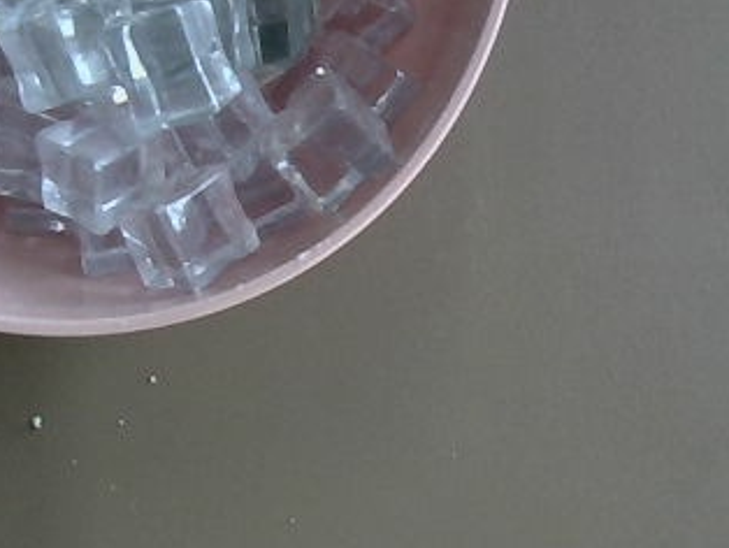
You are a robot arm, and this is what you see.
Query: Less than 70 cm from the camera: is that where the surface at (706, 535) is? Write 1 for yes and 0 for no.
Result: 1
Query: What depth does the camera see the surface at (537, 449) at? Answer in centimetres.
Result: 33.9 cm.
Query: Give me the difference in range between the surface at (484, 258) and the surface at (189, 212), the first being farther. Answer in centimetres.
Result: 8.7 cm.
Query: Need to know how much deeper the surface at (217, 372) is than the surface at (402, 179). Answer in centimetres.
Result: 9.4 cm.
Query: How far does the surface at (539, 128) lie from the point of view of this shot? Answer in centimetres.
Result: 33.8 cm.
